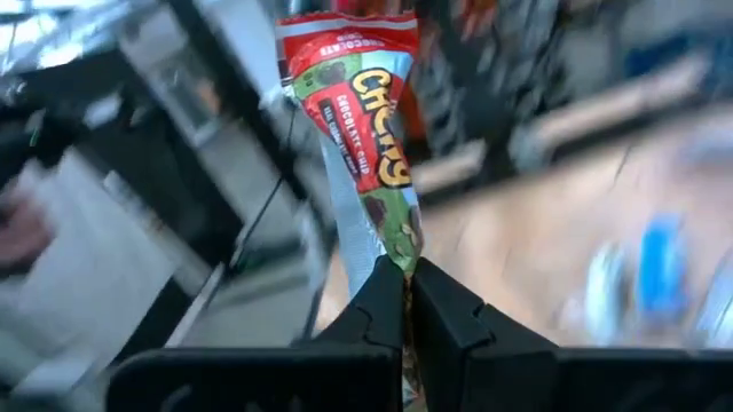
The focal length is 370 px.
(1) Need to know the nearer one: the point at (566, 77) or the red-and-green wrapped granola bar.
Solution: Closer: the red-and-green wrapped granola bar
